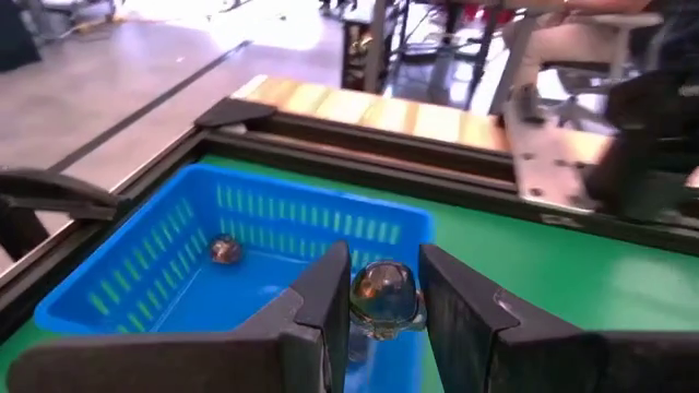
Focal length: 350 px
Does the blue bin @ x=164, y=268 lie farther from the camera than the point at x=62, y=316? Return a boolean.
true
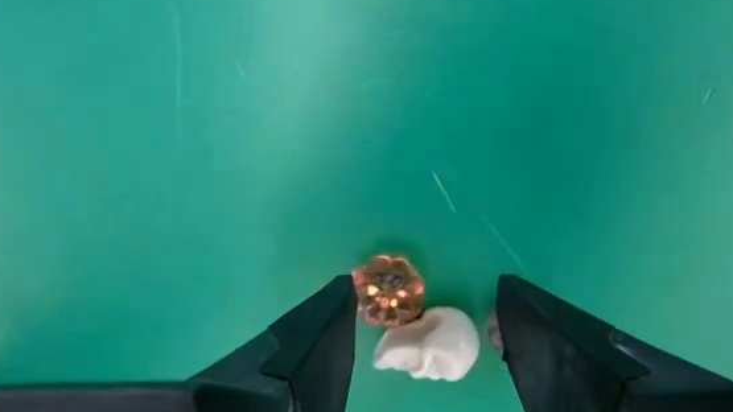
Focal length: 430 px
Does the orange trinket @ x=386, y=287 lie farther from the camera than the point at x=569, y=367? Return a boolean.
true
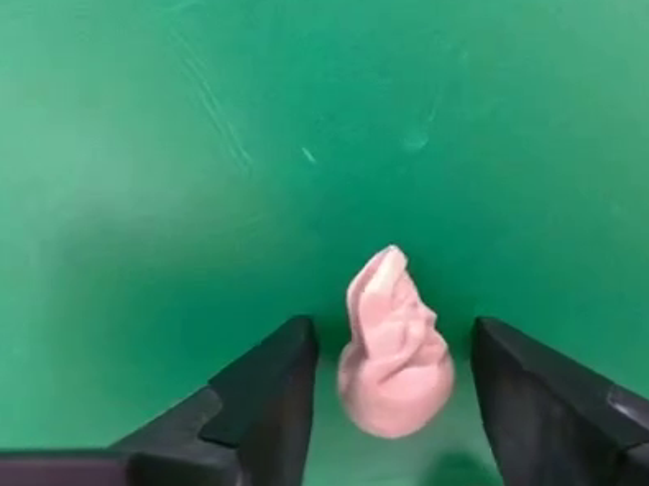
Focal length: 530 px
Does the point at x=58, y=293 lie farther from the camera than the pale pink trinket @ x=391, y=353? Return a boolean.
true
